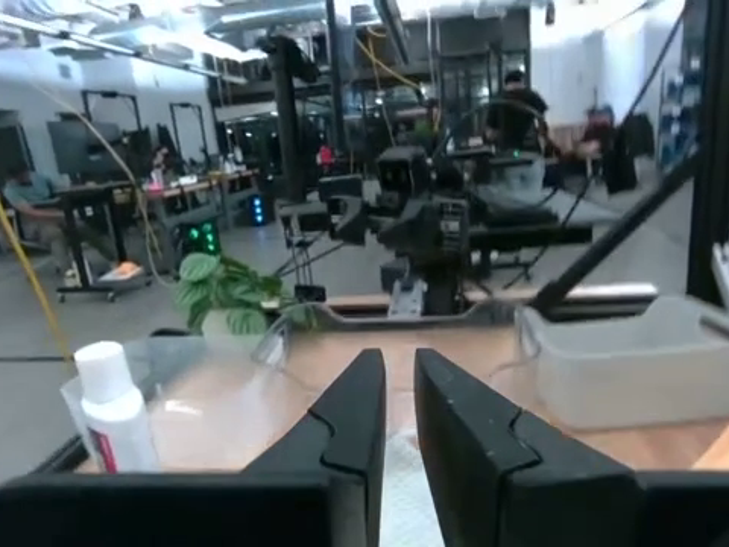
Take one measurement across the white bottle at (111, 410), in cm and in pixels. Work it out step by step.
Actual size ≈ 3.2 cm
Edge pixels: (86, 416), (143, 403)
Apparent size = √((143 − 86)² + (416 − 403)²) = 58 px
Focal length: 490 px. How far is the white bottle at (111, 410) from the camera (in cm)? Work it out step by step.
Depth = focal length × actual size / apparent size = 490 × 3.2 / 58 = 27.0 cm
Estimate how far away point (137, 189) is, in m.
4.30
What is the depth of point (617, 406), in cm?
45.3
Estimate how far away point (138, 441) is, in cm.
28.3
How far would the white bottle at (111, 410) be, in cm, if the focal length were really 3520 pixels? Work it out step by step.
Depth = focal length × actual size / apparent size = 3520 × 3.2 / 58 = 194.2 cm
